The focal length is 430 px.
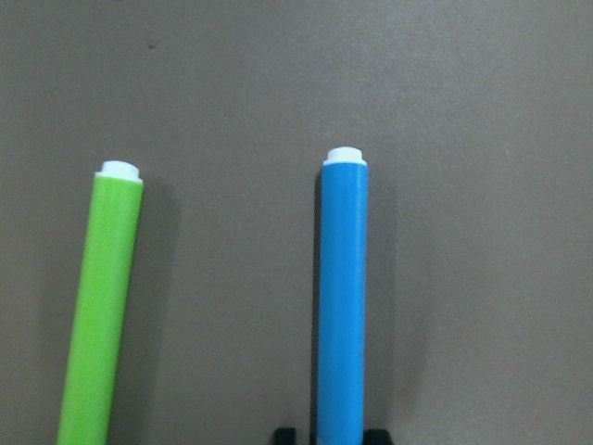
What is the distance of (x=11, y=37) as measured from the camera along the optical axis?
152 millimetres

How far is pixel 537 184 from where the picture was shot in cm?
15.6

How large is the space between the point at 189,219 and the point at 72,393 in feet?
0.22

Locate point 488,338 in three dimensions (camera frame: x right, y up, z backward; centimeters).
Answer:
(6.9, -4.2, -15.3)

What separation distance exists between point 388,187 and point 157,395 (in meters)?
0.11

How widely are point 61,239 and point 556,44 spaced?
193 millimetres

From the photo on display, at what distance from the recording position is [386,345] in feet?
0.50

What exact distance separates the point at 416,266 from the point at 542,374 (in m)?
0.06

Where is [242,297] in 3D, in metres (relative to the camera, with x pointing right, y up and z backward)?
(-0.019, -0.027, -0.150)

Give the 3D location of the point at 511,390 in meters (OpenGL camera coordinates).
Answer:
(0.077, -0.061, -0.152)

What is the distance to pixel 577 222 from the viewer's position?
0.16m

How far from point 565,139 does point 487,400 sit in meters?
0.10

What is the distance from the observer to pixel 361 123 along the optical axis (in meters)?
0.15

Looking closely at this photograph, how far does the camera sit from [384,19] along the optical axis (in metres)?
0.16

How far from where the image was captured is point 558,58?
0.16 m

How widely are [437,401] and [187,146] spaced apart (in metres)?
0.13

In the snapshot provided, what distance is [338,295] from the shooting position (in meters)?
0.14

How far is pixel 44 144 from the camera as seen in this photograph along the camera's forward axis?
15.1cm
